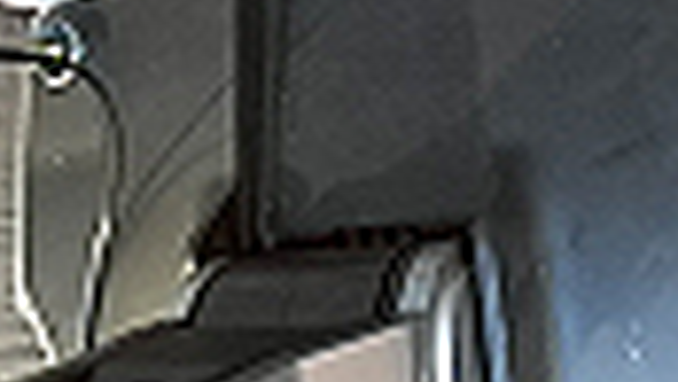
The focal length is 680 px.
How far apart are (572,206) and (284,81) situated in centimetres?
25.2

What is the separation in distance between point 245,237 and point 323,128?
0.10 metres

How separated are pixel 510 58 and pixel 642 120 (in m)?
0.09

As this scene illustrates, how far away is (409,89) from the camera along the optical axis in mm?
481

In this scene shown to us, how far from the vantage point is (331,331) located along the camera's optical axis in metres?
0.32

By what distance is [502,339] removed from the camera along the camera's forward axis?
0.37 metres

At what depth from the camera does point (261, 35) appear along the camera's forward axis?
0.54 metres

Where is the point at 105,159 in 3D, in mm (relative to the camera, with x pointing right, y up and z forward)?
(-186, 26, 577)

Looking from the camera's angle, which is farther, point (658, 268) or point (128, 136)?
point (128, 136)

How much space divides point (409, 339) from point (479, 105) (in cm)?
19.0

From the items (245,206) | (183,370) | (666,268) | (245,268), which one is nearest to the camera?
(183,370)

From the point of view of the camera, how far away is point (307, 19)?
53.9cm

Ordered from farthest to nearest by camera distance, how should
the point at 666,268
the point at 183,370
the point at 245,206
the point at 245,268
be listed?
the point at 245,206 > the point at 245,268 > the point at 666,268 > the point at 183,370

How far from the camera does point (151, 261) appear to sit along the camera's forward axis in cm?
54.6

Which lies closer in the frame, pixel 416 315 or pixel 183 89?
pixel 416 315

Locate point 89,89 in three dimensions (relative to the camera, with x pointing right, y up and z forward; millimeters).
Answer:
(-204, 85, 590)

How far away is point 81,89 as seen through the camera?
0.59 metres

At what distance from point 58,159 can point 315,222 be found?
0.24 meters

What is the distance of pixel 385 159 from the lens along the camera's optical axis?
481mm

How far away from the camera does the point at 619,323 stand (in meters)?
0.38

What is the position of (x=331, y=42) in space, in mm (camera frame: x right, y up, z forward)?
(-5, 114, 523)

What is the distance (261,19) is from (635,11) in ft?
0.94

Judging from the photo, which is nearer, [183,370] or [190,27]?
[183,370]
